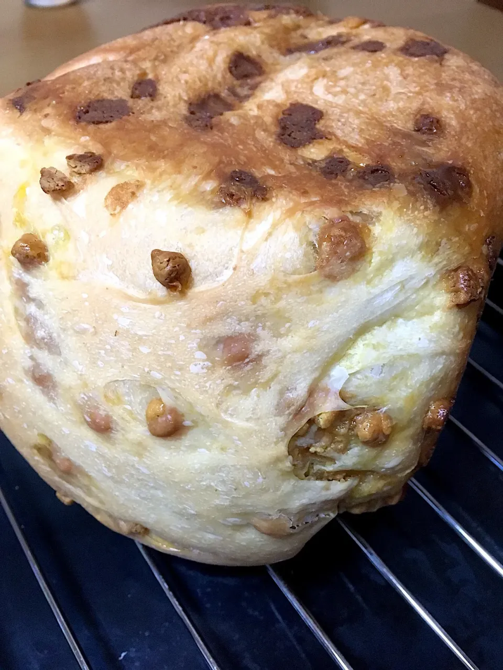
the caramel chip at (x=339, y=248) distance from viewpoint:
215 mm
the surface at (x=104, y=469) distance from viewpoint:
245 mm
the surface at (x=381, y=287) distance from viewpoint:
221 mm
